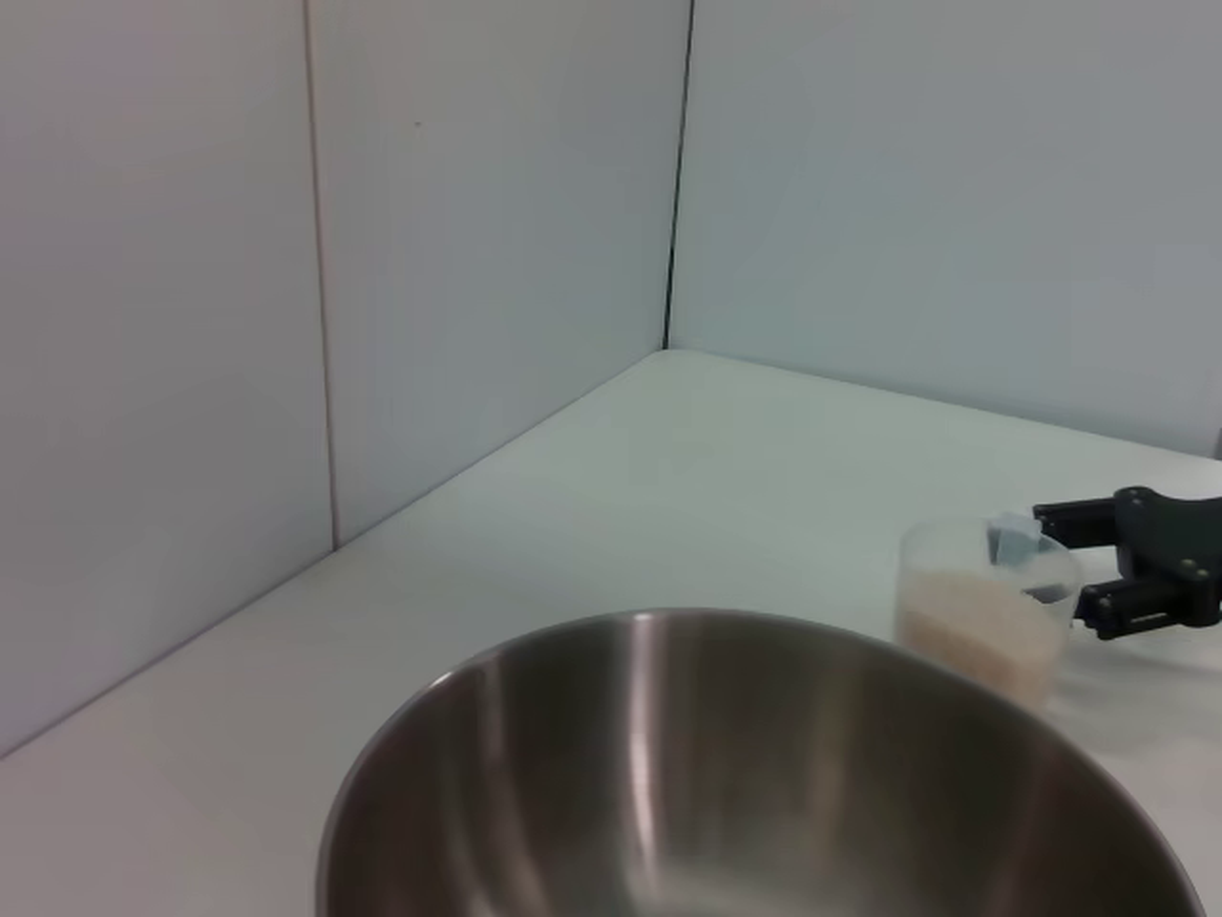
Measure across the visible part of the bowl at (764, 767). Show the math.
Actual size ≈ 20.8 cm
Opposite edges: (356, 763), (1093, 763)
Size in pixels = 1093 - 356 = 737 px
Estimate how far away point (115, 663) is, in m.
0.496
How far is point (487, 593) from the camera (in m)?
0.577
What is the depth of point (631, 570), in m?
0.605
